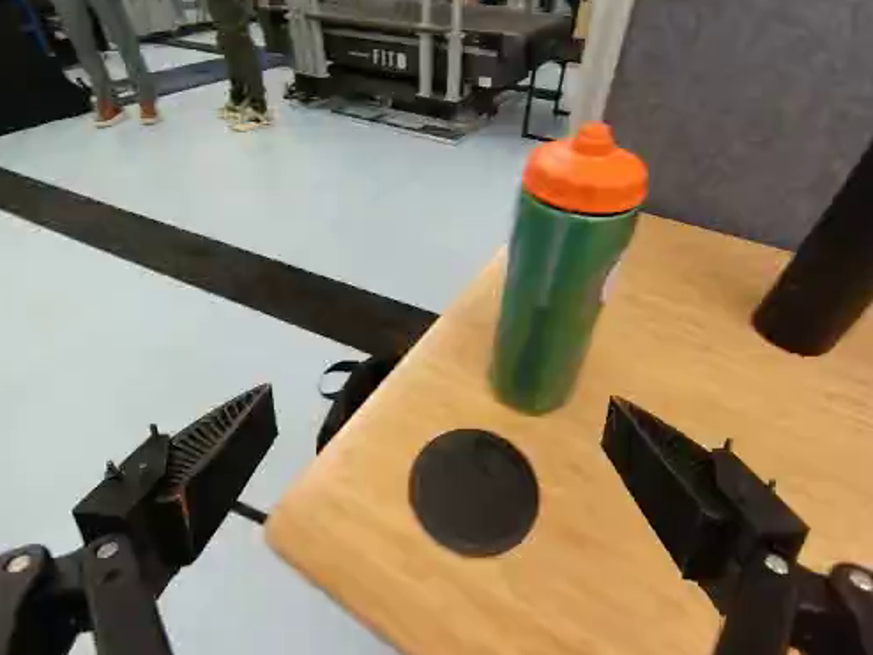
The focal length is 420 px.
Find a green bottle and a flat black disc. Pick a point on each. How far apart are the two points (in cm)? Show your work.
Green bottle: pixel (550, 276), depth ≈ 25.4 cm
Flat black disc: pixel (472, 491), depth ≈ 29.0 cm
Difference across the image ≈ 15.3 cm
Depth difference = 29.0 - 25.4 = 3.6 cm
Total distance = sqrt(difference across the image^2 + depth difference^2) = sqrt(15.3^2 + 3.6^2) = 15.7 cm
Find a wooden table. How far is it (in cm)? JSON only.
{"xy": [704, 378], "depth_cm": 38.0}
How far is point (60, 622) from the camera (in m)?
0.101
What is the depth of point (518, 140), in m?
2.713
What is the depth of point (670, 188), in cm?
60.0
